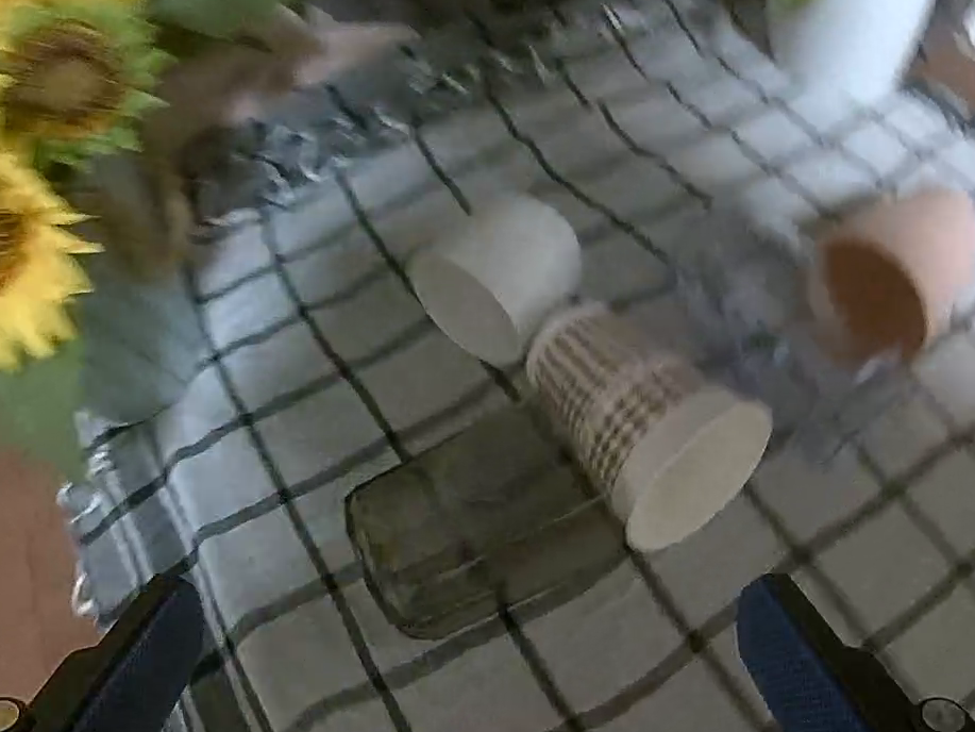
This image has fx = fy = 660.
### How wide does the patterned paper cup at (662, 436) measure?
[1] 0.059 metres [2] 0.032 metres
1

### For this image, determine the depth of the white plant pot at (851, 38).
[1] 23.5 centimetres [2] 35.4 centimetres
2

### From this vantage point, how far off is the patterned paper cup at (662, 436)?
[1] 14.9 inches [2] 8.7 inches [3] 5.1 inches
2

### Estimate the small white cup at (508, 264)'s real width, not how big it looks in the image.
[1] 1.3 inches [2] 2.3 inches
2

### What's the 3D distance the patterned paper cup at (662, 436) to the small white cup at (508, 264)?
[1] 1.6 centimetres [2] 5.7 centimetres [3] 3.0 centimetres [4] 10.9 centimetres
4

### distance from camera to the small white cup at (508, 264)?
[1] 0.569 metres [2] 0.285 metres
2

